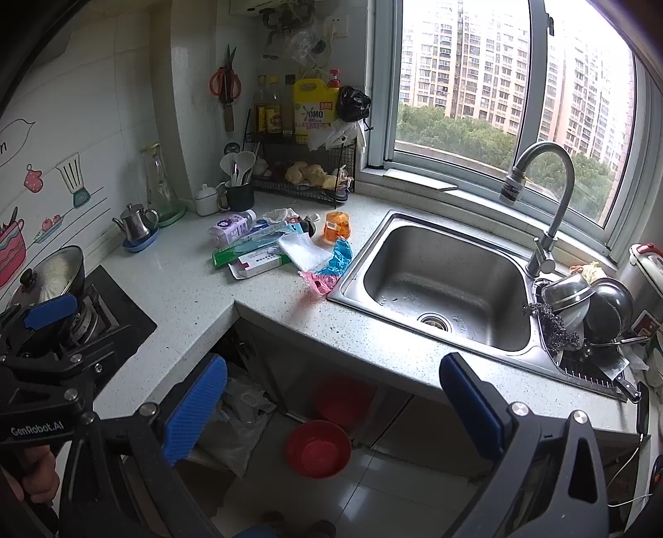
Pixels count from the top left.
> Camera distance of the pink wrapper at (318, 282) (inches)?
17.7 inches
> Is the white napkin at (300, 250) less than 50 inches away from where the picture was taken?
yes
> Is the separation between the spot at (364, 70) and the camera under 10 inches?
no
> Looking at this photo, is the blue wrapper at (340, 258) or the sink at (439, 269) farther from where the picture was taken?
the sink
